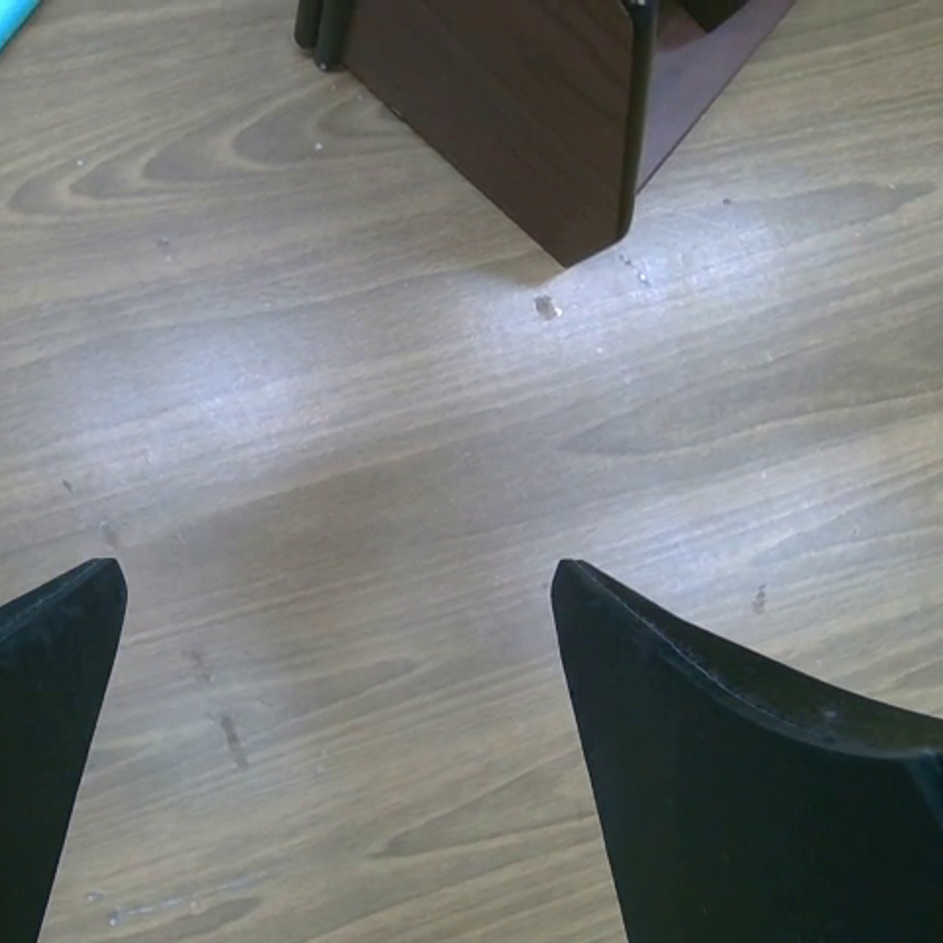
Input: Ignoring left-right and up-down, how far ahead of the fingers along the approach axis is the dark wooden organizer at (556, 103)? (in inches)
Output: 5.6 in
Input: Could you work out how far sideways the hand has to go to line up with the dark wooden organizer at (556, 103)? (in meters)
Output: 0.060 m to the right
